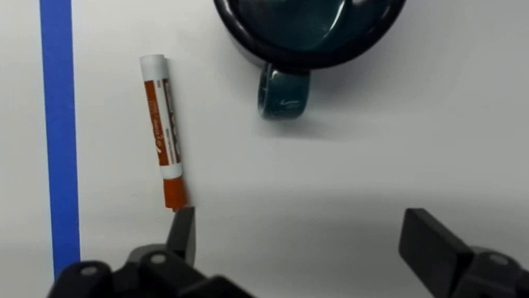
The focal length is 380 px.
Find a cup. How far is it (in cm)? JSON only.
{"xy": [302, 28], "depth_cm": 20.4}
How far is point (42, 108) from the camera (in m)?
0.30
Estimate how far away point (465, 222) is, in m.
0.32
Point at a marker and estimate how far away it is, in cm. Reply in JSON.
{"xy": [152, 62], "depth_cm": 28.6}
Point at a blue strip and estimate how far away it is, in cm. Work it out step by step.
Pixel: (62, 242)
Edge pixels: (46, 131), (75, 130)
Size in pixels = √((75 - 46)² + (131 - 130)²) = 29 px
Real size ≈ 2.3 cm
Distance = focal length × real size / size in pixels = 380 × 2.3 / 29 = 30.1 cm
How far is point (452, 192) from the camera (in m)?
0.31
